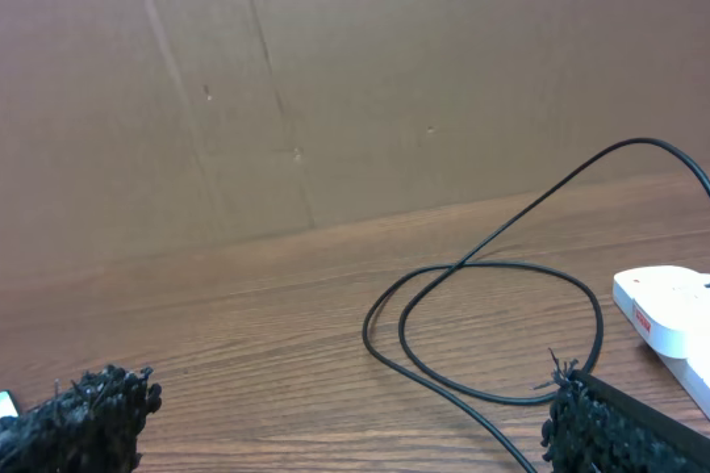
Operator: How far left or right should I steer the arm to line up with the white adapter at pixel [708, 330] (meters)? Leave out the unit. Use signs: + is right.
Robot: +0.213
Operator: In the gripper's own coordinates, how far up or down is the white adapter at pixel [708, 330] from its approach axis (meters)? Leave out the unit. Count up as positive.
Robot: -0.087
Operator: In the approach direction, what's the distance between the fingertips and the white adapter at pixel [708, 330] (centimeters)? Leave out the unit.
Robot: 13.8
